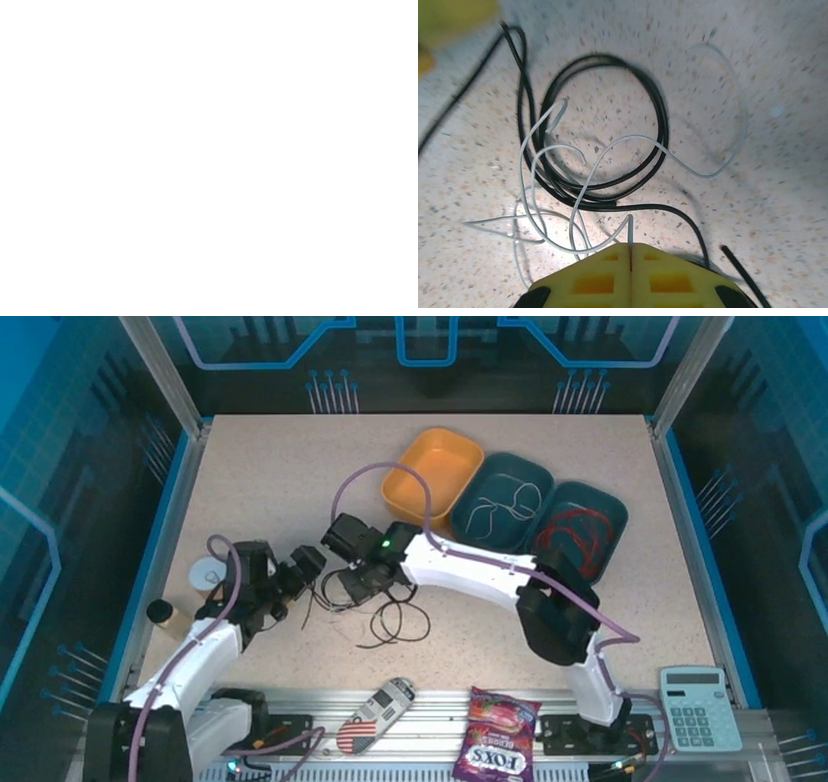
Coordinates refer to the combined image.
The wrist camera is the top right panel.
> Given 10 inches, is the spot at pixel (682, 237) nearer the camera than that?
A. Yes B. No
A. Yes
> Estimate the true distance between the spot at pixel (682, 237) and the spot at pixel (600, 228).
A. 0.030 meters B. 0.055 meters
B. 0.055 meters
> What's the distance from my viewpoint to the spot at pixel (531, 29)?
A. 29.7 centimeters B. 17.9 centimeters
B. 17.9 centimeters
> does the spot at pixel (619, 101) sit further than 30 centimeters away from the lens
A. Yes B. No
B. No
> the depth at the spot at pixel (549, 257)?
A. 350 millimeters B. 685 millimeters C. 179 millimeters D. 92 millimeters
C. 179 millimeters
